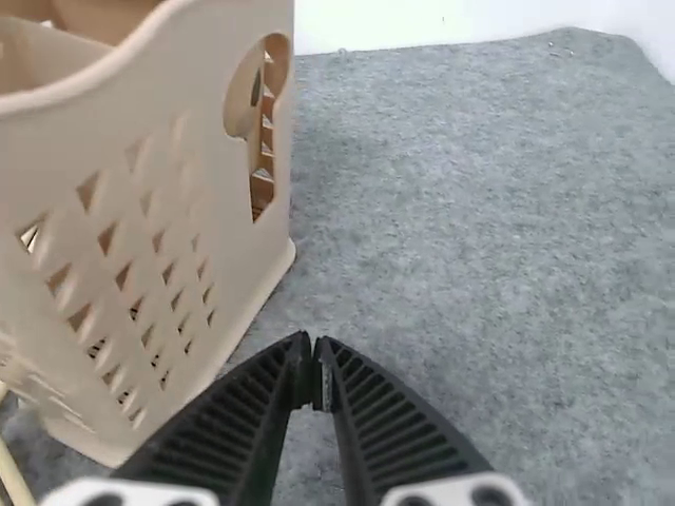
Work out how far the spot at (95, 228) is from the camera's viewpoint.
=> 4.8 in
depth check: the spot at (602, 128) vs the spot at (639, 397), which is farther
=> the spot at (602, 128)
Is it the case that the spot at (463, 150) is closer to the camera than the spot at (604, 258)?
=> no
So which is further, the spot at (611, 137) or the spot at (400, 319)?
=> the spot at (611, 137)
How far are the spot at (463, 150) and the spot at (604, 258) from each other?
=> 5.0 in
